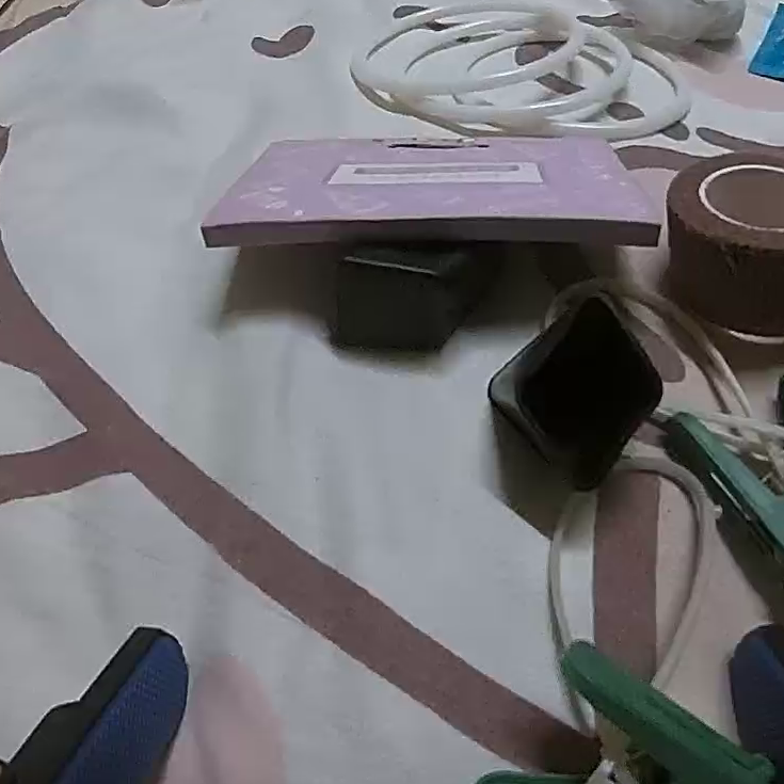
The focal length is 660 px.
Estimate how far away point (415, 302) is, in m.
0.128
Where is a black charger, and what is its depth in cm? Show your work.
Position in the image: (578, 390)
Endpoints: (531, 447), (631, 329)
Span in pixels = sqrt((631 - 531)^2 + (447 - 329)^2) = 155 px
Real span: about 2.6 cm
Distance from the camera = focal length * real span / span in pixels = 660 * 2.6 / 155 = 11.1 cm
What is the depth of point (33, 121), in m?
0.185
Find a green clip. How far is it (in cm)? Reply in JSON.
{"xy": [624, 781], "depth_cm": 8.5}
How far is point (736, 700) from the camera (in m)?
0.096
